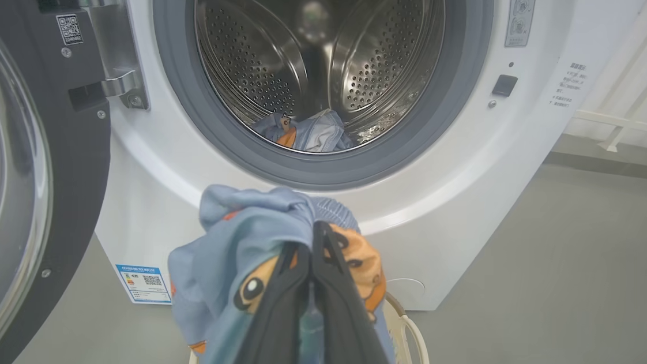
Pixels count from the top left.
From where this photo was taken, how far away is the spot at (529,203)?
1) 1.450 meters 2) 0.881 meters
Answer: 2
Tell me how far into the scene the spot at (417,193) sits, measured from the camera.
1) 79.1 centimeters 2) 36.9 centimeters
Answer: 2
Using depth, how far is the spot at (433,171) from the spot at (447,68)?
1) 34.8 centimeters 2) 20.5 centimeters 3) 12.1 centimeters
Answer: 3
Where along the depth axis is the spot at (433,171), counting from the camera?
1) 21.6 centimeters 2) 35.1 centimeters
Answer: 2
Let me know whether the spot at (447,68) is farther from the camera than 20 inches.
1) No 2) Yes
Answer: 1
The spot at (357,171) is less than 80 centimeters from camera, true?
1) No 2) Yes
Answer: 2
